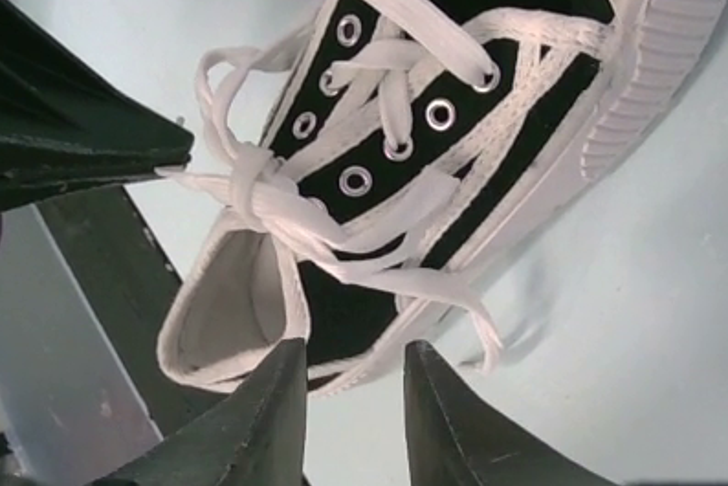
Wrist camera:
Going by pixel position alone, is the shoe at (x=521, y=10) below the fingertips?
no

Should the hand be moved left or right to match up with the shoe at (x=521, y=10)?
right

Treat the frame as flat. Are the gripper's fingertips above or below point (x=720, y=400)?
above

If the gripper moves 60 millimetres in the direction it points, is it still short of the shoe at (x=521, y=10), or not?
yes

